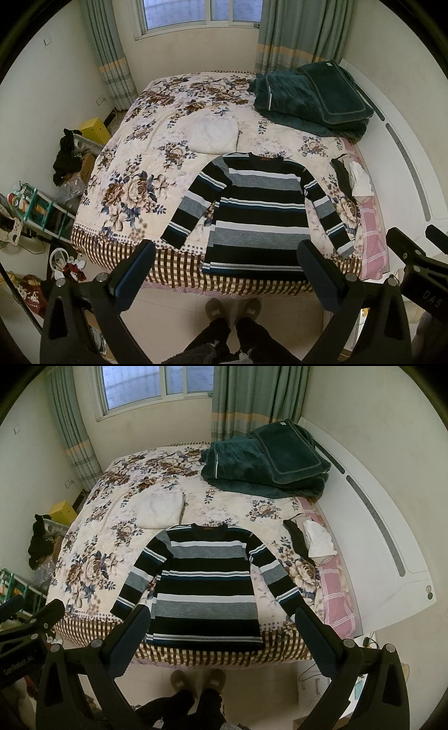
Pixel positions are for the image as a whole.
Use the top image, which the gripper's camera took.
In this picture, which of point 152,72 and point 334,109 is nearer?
point 334,109

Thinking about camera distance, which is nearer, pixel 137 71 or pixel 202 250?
pixel 202 250

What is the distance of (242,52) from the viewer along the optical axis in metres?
1.272

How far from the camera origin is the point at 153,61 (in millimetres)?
1360

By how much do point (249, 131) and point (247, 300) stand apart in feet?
3.237

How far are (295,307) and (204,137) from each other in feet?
3.867

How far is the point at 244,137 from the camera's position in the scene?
3.007ft

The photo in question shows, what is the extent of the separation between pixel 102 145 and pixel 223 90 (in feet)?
4.211

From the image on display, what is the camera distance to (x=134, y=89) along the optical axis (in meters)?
1.585

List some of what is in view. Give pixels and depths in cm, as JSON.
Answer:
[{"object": "long-sleeved striped sweater", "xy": [252, 213], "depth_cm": 69.3}, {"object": "folded white garment", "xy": [214, 136], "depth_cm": 87.0}, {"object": "floral bedspread", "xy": [146, 156], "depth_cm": 84.6}]

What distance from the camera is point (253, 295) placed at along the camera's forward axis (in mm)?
582

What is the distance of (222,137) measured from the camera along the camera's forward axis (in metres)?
0.864

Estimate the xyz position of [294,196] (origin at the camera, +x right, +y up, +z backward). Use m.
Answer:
(0.308, -0.036, -0.723)

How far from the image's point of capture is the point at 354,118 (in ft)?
2.445

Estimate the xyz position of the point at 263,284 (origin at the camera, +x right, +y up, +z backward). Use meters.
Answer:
(0.139, -0.353, -0.548)

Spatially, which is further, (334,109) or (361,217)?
(334,109)

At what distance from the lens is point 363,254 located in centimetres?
55.2

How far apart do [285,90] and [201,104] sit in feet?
1.839
